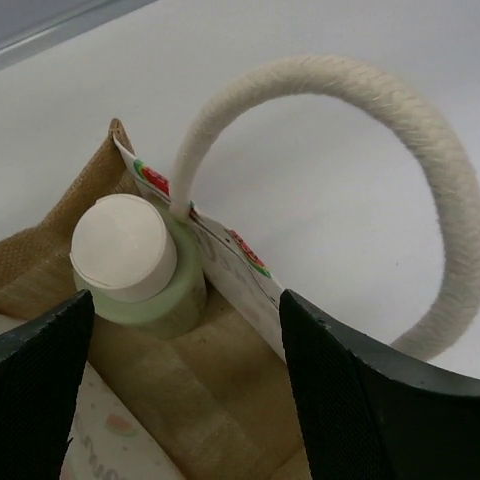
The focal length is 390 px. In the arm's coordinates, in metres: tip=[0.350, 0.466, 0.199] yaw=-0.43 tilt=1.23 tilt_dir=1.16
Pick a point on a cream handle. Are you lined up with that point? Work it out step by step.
Cream handle: at (471, 229)
Going straight down, the gripper lands at: (200, 345)
Error right in the picture: about 0.070 m
Error up in the picture: about 0.000 m
Picture right, in the arm's axes = (cos(yaw), sin(yaw)) = (cos(-0.43), sin(-0.43)) = (0.909, -0.417)
Picture up, in the arm's axes = (-sin(yaw), cos(yaw)) = (0.417, 0.909)
Move = error right * picture right + error up * picture up = 0.070 * (0.909, -0.417) + 0.000 * (0.417, 0.909) = (0.064, -0.029) m
Target = tip + move = (0.350, 0.466) + (0.064, -0.029) = (0.414, 0.437) m
Distance to move = sqrt(0.064^2 + (-0.029)^2) = 0.070 m
Lined up (within 0.02 m)? 0.070 >= 0.02, so no
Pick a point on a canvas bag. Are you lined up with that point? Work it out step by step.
Canvas bag: at (209, 390)
Going straight down, the gripper lands at: (200, 345)
Error right in the picture: about 0.006 m
Error up in the picture: about -0.033 m
Picture right, in the arm's axes = (cos(yaw), sin(yaw)) = (cos(-0.43), sin(-0.43)) = (0.909, -0.417)
Picture up, in the arm's axes = (-sin(yaw), cos(yaw)) = (0.417, 0.909)
Move = error right * picture right + error up * picture up = 0.006 * (0.909, -0.417) + (-0.033) * (0.417, 0.909) = (-0.008, -0.032) m
Target = tip + move = (0.350, 0.466) + (-0.008, -0.032) = (0.342, 0.434) m
Distance to move = sqrt((-0.008)^2 + (-0.032)^2) = 0.033 m
Lined up (within 0.02 m)? 0.033 >= 0.02, so no
